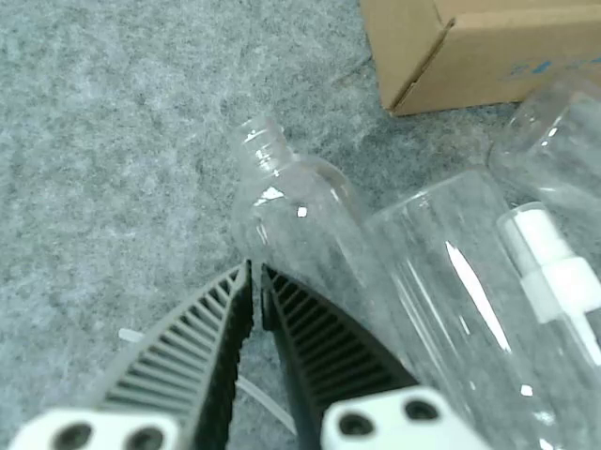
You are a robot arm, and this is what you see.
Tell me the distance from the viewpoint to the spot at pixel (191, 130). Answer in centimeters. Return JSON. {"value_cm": 17.9}
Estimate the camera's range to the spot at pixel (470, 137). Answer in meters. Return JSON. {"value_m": 0.186}
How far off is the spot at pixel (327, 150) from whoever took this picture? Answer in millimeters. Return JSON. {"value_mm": 181}
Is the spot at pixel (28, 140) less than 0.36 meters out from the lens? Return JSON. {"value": true}
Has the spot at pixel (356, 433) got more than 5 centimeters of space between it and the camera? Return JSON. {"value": true}
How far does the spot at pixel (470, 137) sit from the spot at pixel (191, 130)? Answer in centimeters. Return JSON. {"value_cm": 12.1}
